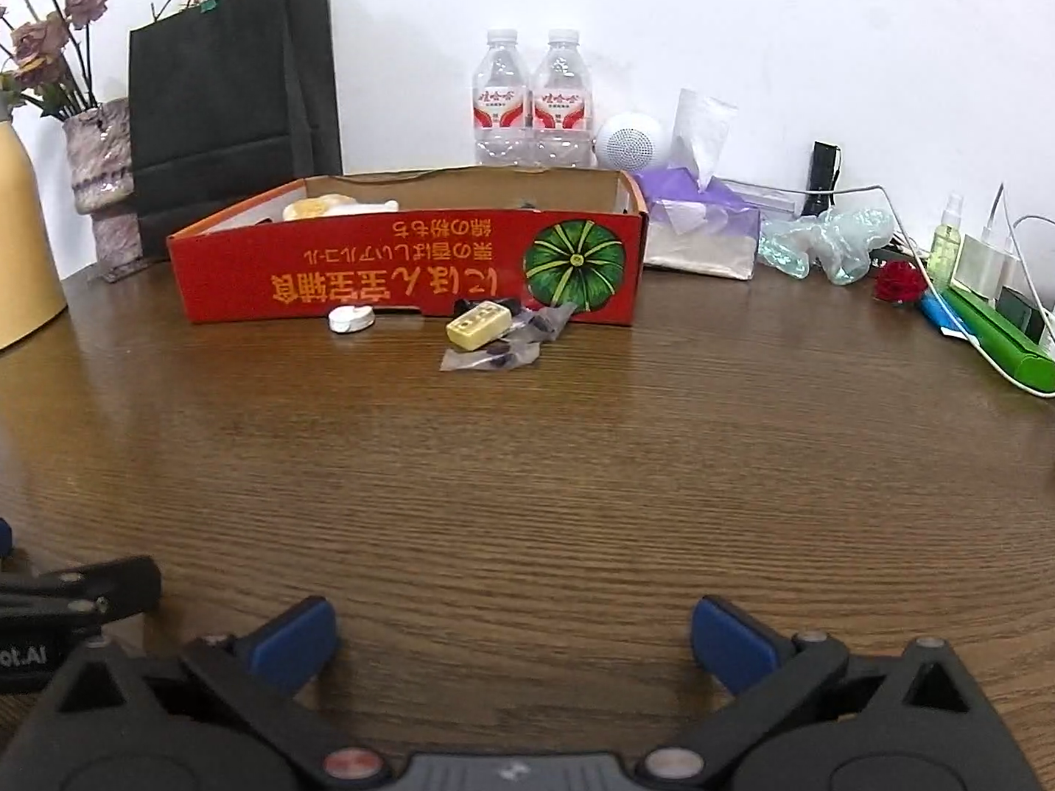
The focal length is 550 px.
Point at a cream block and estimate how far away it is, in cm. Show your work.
Pixel: (479, 323)
Edge pixels: (449, 340), (509, 310)
Span in pixels = √((509 - 449)² + (340 - 310)²) = 67 px
True span ≈ 3.7 cm
Distance = focal length × true span / span in pixels = 550 × 3.7 / 67 = 30.4 cm
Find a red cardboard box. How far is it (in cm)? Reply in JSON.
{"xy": [404, 267], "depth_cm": 30.6}
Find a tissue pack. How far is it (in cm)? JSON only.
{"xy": [698, 230], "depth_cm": 38.6}
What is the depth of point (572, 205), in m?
0.47
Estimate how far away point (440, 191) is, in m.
0.47
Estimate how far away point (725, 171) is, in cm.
52.5
